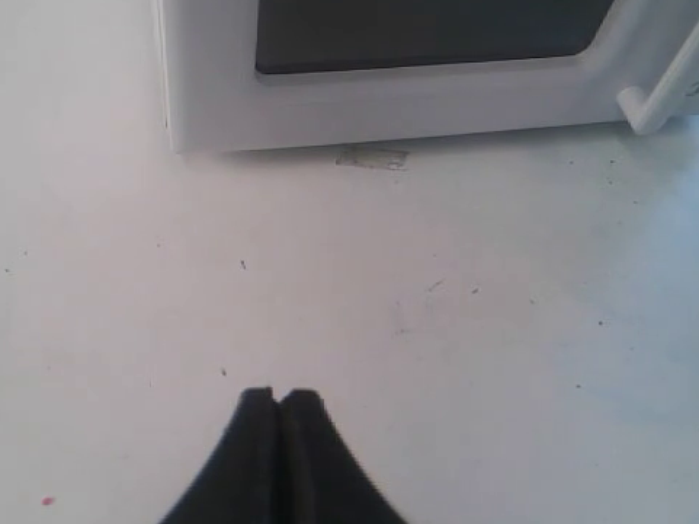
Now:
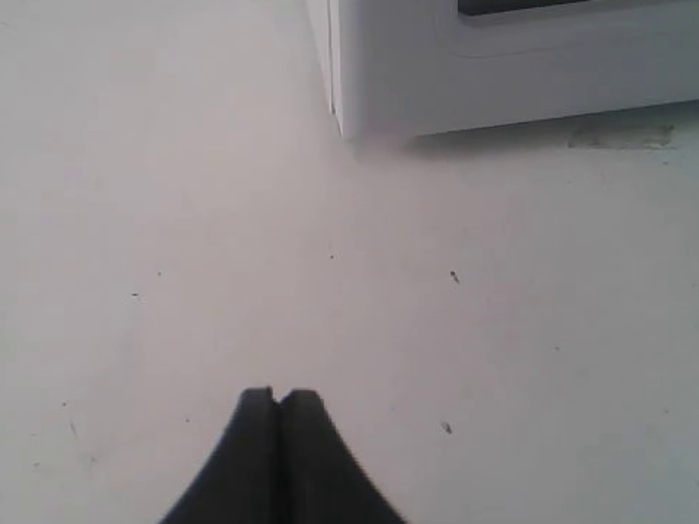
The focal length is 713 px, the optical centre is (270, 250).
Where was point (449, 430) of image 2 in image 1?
[224, 373]
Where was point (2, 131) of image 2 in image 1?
out of view
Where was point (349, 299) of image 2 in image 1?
[168, 279]
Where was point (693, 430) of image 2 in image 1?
[367, 374]
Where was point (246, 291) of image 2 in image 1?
[93, 270]
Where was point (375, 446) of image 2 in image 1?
[175, 384]
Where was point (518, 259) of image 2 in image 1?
[287, 253]
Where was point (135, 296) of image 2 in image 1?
[8, 270]
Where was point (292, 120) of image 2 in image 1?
[136, 119]
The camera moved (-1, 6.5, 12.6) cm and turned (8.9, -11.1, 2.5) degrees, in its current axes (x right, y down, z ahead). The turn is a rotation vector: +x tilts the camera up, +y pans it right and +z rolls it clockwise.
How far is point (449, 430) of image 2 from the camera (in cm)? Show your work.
Same point in image 1: (224, 373)
Lens distortion: small
Without the rotation = (224, 373) rotated by (-8.9, 11.1, -2.5) degrees = (372, 492)
Shift in x = 372 - 449 = -77 px
Pixels from centre = 372 - 270 = 102 px
Depth = (focal length * move right - pixels from centre * move ahead) / shift = (713 * (-1) - 102 * 12.6) / (-77) = (-713 - 1285.2) / (-77) = -1998.2 / (-77) = 26.0 cm
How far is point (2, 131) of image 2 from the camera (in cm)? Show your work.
Same point in image 1: out of view, so can't triangulate
Depth by eye ~ 43.8 cm
